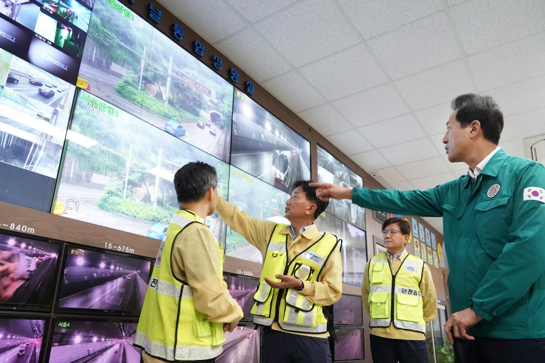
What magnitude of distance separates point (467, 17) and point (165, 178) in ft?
8.84

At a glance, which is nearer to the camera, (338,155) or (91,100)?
(91,100)

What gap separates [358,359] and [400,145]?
2.81 metres

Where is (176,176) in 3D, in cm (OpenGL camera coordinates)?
(-46, 2, -189)

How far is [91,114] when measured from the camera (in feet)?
7.63

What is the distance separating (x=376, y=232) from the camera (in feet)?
19.2

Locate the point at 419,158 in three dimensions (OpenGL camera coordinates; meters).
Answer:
(2.18, 0.35, -5.69)

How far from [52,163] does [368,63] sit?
2805 mm

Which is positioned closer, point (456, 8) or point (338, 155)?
point (456, 8)

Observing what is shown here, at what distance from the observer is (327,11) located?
3.11 metres

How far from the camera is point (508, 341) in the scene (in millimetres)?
1155

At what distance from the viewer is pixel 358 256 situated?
514 cm

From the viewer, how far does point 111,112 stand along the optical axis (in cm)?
245

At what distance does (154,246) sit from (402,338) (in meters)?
1.91

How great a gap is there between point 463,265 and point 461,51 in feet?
9.29

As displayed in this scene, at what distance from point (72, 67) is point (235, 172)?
4.79ft

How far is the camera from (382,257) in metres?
3.44

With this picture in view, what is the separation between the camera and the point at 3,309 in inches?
68.7

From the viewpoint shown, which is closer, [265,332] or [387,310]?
[265,332]

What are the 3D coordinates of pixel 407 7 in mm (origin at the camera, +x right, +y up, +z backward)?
(1063, 1369, -3042)

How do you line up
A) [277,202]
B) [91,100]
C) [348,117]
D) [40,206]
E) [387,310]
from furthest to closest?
[348,117]
[277,202]
[387,310]
[91,100]
[40,206]

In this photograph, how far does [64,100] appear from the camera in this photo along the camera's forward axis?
220 centimetres

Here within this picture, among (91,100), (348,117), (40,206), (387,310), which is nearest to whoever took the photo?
(40,206)
